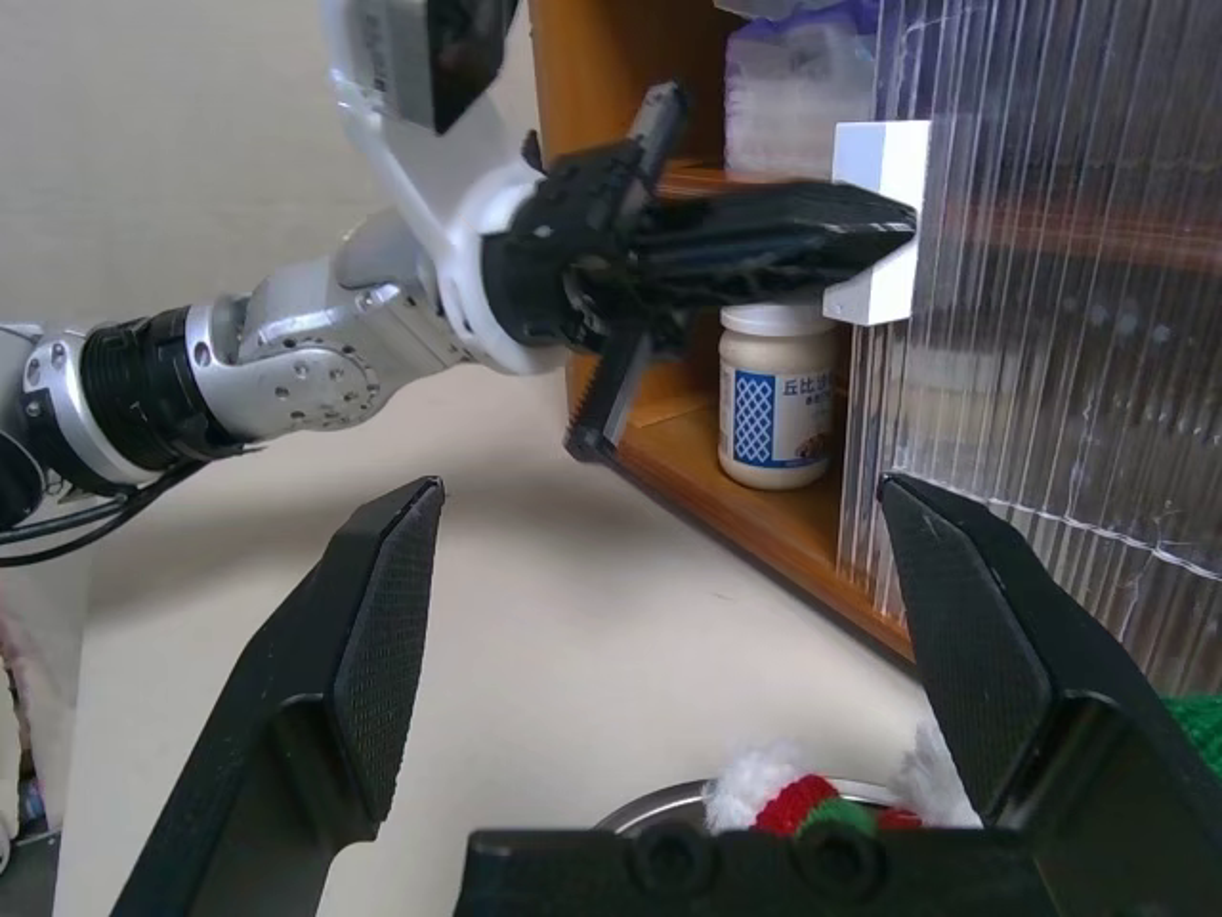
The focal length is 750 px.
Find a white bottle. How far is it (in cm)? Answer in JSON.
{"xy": [778, 348], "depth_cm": 32.9}
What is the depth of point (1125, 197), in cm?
17.9
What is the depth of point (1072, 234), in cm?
19.2
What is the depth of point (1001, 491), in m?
0.230
